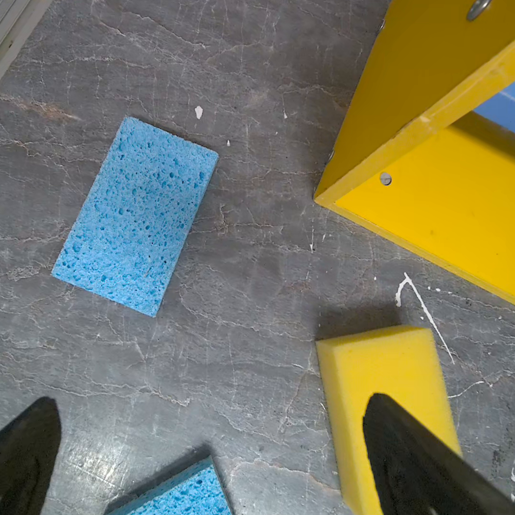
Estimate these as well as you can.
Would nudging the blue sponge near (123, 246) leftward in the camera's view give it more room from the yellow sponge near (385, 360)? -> yes
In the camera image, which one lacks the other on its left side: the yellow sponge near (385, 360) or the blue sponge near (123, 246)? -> the blue sponge
